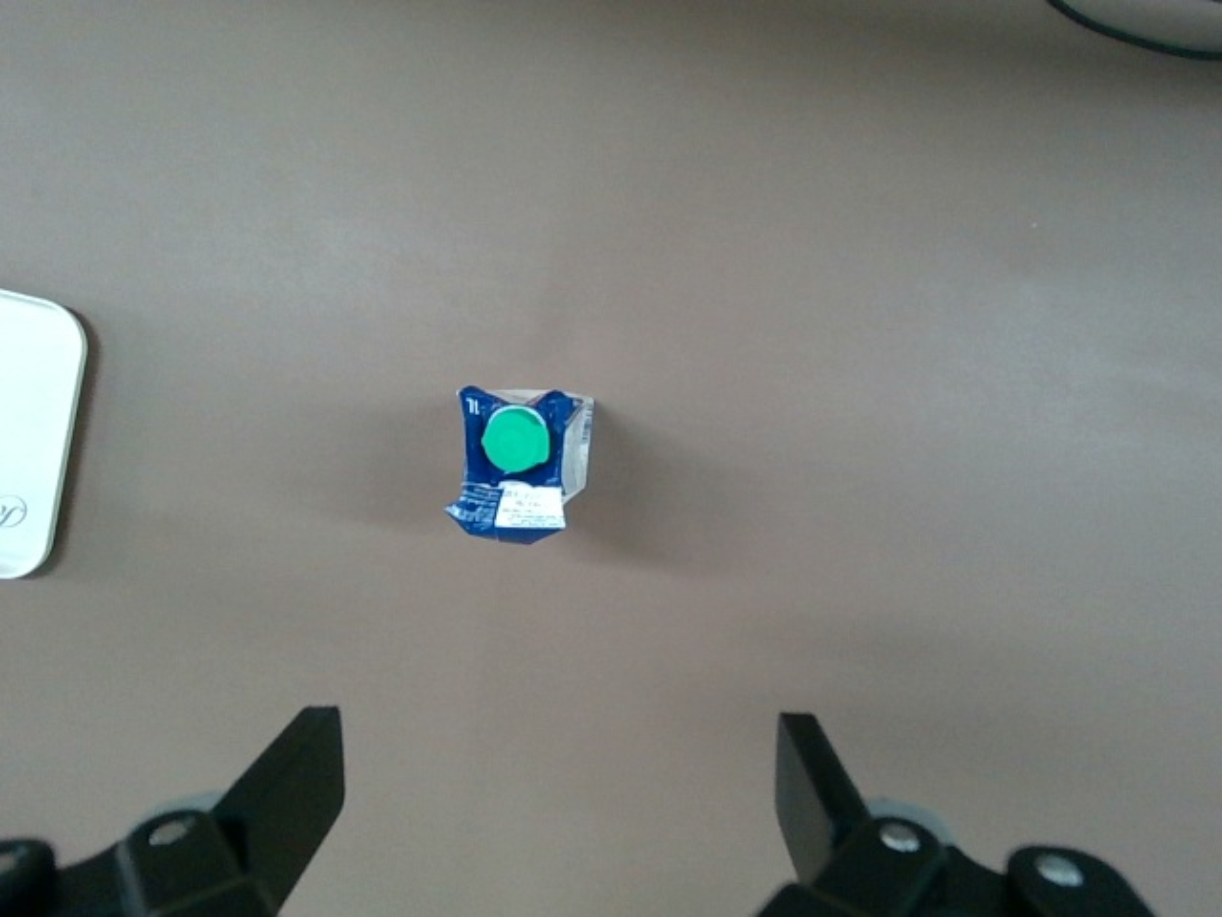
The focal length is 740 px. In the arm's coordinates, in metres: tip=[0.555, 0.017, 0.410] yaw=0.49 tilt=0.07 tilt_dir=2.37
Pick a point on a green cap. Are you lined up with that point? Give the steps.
Green cap: at (516, 440)
Where the gripper would land: (608, 510)
Offset right in the picture ≈ -0.042 m
Offset up in the picture ≈ 0.060 m
Picture right, in the arm's axes = (cos(yaw), sin(yaw)) = (cos(0.49), sin(0.49)) = (0.882, 0.471)
Picture up, in the arm's axes = (-sin(yaw), cos(yaw)) = (-0.471, 0.882)
Move = offset right × picture right + offset up × picture up = -0.042 × (0.882, 0.471) + 0.060 × (-0.471, 0.882) = (-0.065, 0.033) m
New position = tip + move = (0.555, 0.017) + (-0.065, 0.033) = (0.490, 0.050) m
Distance to move = √((-0.065)² + 0.033²) = 0.073 m
Lined up (within 0.02 m)? 0.073 ≥ 0.02, so no
